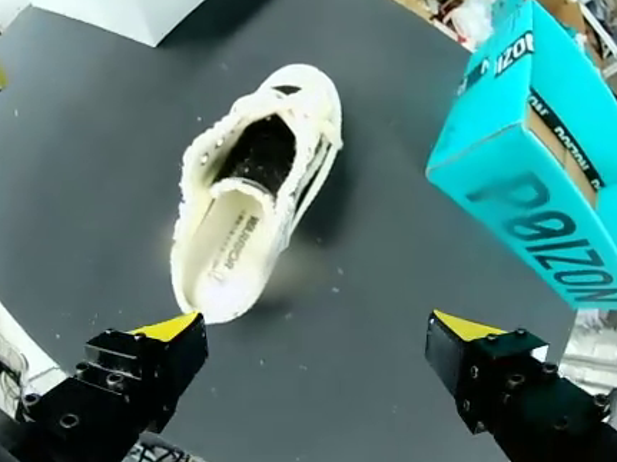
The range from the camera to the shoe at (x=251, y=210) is 265 millimetres.
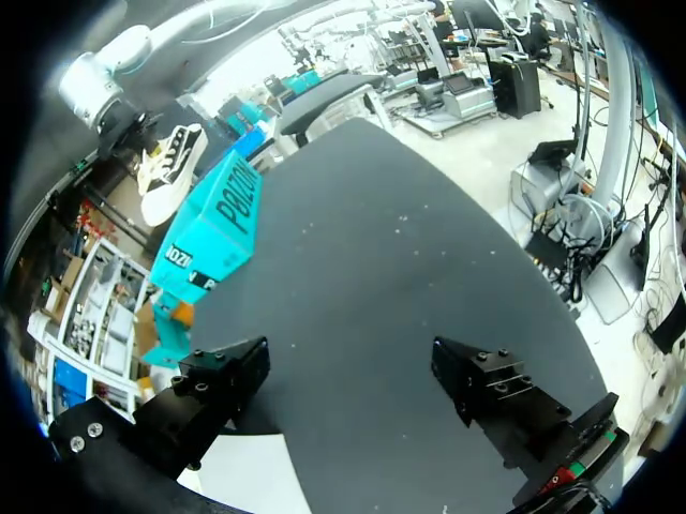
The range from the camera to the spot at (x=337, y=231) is 381 millimetres.
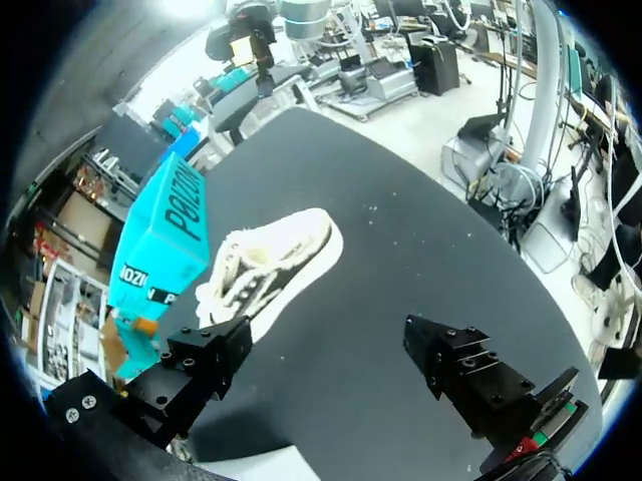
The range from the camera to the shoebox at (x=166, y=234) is 300 millimetres.
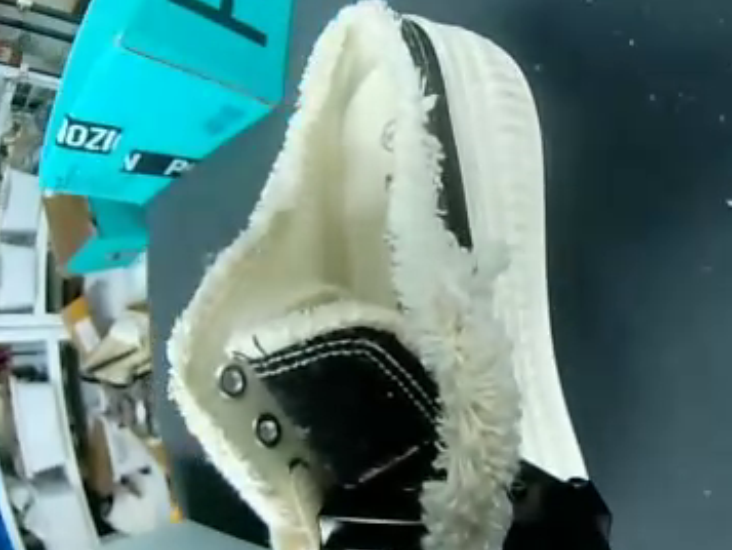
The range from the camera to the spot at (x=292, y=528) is 93 millimetres.
